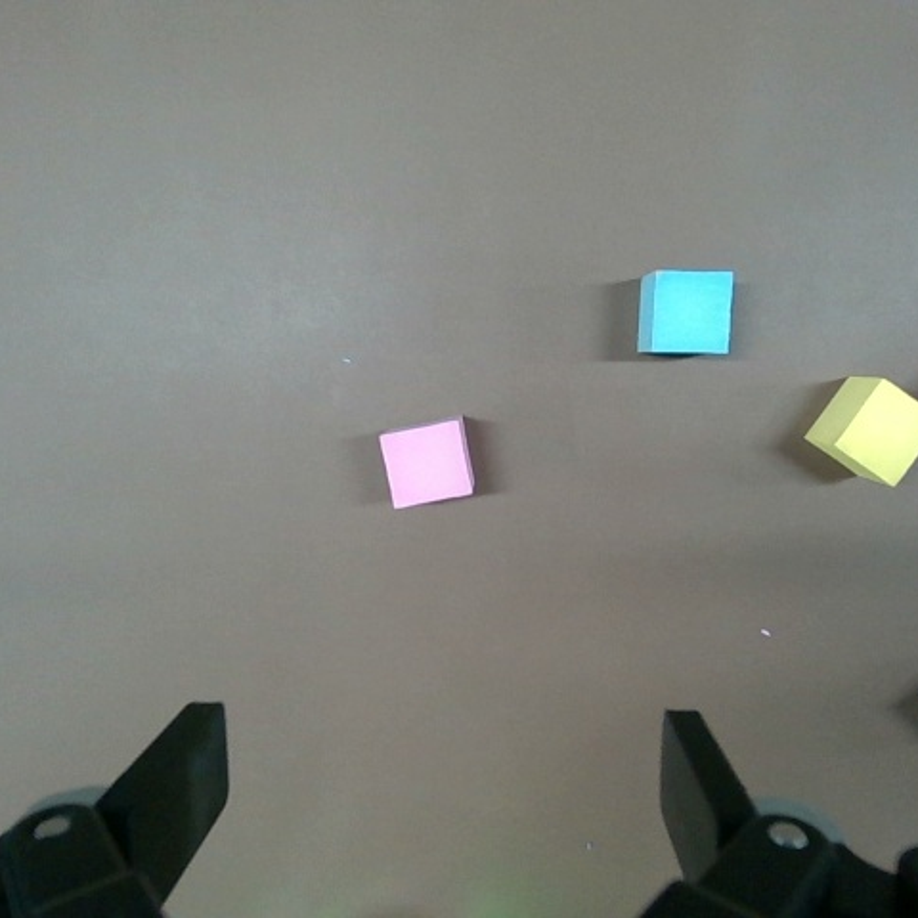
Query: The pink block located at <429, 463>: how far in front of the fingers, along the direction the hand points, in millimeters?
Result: Ignoring sideways offset, the pink block located at <429, 463> is ahead of the fingertips along the approach axis by 421 mm.
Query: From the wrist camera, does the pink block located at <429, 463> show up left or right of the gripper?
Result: For alignment with the pink block located at <429, 463>, the direction of travel is left.
